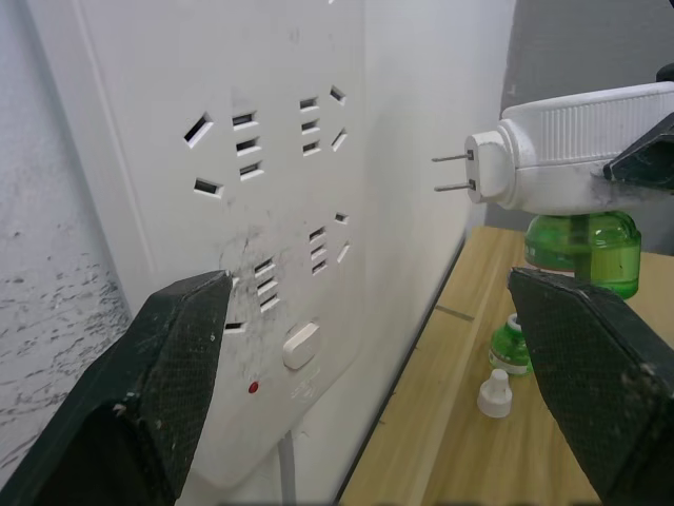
Distance of the small switch at column 300, row 346 relative to pixel column 181, row 308? Roughly 8.7 cm.
From the camera, how far is the small switch at column 300, row 346? Roughly 15.6 cm.
Could you estimate how far pixel column 301, row 191 is from the camera? Roughly 13.6 cm.
Which of these is closer to the viewer: pixel column 87, row 51 or pixel column 534, row 273? Pixel column 87, row 51.
Tell me whether pixel column 239, row 43 is closer to the camera than pixel column 181, row 308. True or false? False.
